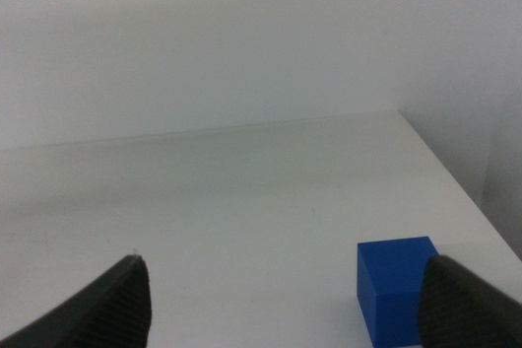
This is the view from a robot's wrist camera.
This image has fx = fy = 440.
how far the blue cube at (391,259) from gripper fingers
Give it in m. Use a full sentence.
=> The distance separating the blue cube at (391,259) from the fingertips is 0.189 m.
